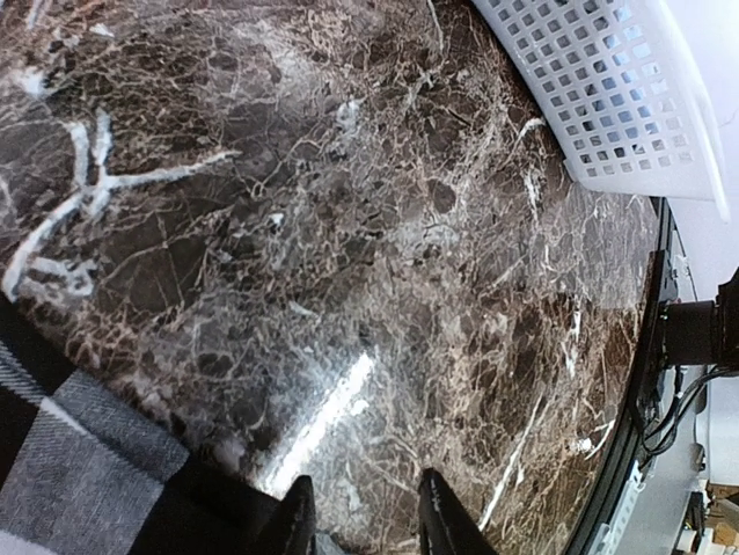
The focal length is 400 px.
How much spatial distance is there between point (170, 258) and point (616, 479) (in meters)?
0.36

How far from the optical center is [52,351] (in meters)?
0.08

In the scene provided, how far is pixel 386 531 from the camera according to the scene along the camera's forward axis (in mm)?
138

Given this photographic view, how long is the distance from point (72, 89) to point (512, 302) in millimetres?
209

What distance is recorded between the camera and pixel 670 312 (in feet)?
1.01

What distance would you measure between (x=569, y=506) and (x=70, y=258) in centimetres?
30.3

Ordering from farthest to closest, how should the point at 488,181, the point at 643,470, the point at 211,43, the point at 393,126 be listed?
the point at 643,470, the point at 488,181, the point at 393,126, the point at 211,43

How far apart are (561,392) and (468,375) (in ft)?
0.29

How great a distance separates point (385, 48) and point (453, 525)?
18.6 centimetres

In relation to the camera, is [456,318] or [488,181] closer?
[456,318]

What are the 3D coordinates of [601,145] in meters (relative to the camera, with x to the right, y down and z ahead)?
(0.143, -0.081, 0.207)

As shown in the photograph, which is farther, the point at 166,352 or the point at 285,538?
the point at 166,352

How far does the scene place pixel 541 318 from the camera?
208mm

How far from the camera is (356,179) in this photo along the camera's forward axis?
0.489 ft

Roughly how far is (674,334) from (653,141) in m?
0.22

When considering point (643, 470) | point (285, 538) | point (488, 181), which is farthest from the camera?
point (643, 470)

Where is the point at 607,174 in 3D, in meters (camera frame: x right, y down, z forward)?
(0.153, -0.066, 0.218)

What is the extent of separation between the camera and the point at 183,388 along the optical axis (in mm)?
106

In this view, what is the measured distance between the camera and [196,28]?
0.386 feet

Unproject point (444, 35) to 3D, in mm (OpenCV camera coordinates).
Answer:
(43, -136, 194)

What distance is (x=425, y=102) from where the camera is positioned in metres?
0.18

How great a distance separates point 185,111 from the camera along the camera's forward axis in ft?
0.38

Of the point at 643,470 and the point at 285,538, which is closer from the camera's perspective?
the point at 285,538
